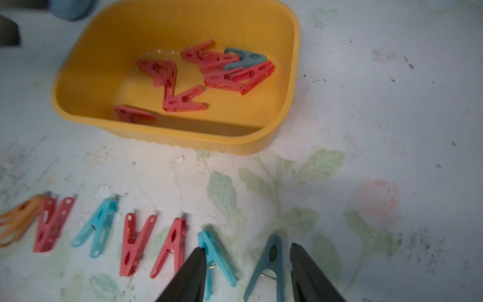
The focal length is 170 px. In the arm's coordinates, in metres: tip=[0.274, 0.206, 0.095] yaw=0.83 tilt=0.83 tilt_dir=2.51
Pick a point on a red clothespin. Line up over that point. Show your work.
Red clothespin: at (134, 241)
Where the gripper would land: (253, 240)
Offset right in the image ~ -0.127 m
Offset up in the image ~ -0.004 m
Image right, in the arm's axes = (cos(yaw), sin(yaw)) = (cos(0.83), sin(0.83)) = (0.675, 0.738)
Image up, in the arm's axes = (-sin(yaw), cos(yaw)) = (-0.738, 0.675)
Move = offset right * image right + offset up * image up = -0.127 * (0.675, 0.738) + (-0.004) * (-0.738, 0.675) = (-0.083, -0.096) m
Goal = tip + move = (0.274, 0.206) + (-0.083, -0.096) = (0.191, 0.110) m
Distance to move = sqrt((-0.083)**2 + (-0.096)**2) = 0.127 m
Lined up already (within 0.02 m)? 0.127 >= 0.02, so no
